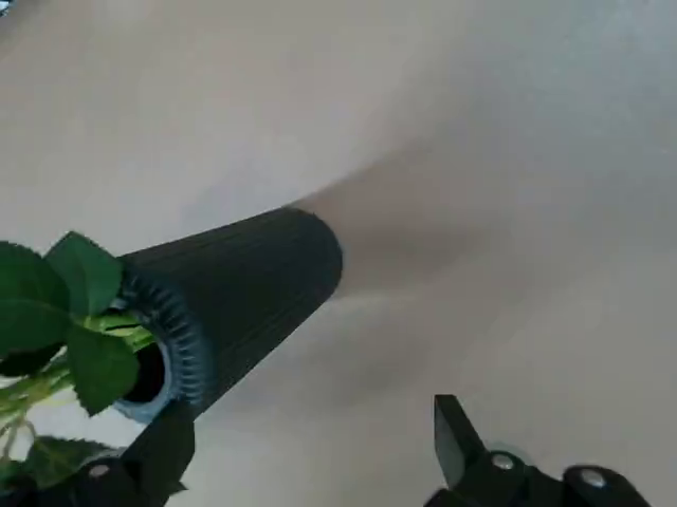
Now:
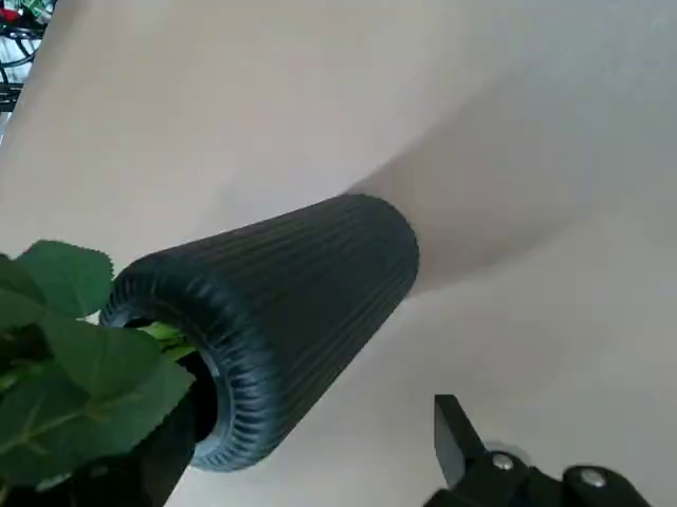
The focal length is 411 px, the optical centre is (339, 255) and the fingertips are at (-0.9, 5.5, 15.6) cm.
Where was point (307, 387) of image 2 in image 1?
[234, 369]
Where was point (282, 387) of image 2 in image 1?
[215, 368]
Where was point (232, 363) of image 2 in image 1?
[180, 348]
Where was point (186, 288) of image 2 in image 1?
[150, 291]
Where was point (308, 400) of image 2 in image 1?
[233, 379]
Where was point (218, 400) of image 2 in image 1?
[165, 374]
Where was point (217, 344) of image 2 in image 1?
[170, 334]
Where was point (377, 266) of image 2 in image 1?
[302, 276]
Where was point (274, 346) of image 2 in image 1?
[212, 338]
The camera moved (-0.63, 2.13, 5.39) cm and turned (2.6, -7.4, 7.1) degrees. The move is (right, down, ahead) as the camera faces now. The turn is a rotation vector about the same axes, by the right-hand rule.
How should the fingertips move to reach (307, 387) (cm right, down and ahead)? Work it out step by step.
Same point in image 1: (234, 369)
Lens distortion: small
Without the rotation = (234, 369) rotated by (-2.6, 7.4, -7.1) degrees = (304, 395)
Disparity in y = 395 − 387 = 8 px, too small to triangulate
Depth ≈ 15.3 cm
Right of the camera = (x − centre x) × depth ÷ focal length = (307 − 339) × 15.3 ÷ 411 = -1.2 cm
Down from the camera = (y − centre y) × depth ÷ focal length = (387 − 255) × 15.3 ÷ 411 = 4.9 cm
Offset = (right, down, depth) − fingertips = (-1.2, 4.9, 15.3) − (-0.9, 5.5, 15.6) = (-0.3, -0.6, -0.3) cm
Between the fingers? yes
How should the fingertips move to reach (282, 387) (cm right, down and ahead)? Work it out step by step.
Same point in image 1: (215, 368)
Lens distortion: small
Without the rotation = (215, 368) rotated by (-2.6, 7.4, -7.1) degrees = (285, 396)
Disparity in y = 396 − 387 = 9 px, too small to triangulate
Depth ≈ 14.0 cm
Right of the camera = (x − centre x) × depth ÷ focal length = (282 − 339) × 14.0 ÷ 411 = -1.9 cm
Down from the camera = (y − centre y) × depth ÷ focal length = (387 − 255) × 14.0 ÷ 411 = 4.5 cm
Offset = (right, down, depth) − fingertips = (-1.9, 4.5, 14.0) − (-0.9, 5.5, 15.6) = (-1.0, -1.0, -1.6) cm
Between the fingers? maybe
